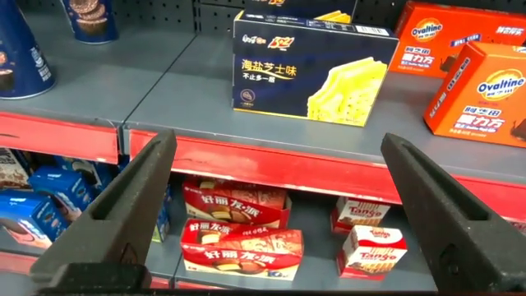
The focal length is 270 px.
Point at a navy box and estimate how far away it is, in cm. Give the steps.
Pixel: (311, 64)
Opposite edges: (233, 58), (383, 78)
Apparent size = sqrt((383 - 233)^2 + (78 - 58)^2) = 151 px
Actual size: about 17.2 cm
Distance from the camera = focal length * actual size / apparent size = 270 * 17.2 / 151 = 30.8 cm
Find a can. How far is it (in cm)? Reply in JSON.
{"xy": [92, 25], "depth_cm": 42.2}
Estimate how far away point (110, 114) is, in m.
0.309
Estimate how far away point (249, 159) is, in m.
0.302
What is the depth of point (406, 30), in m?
0.448
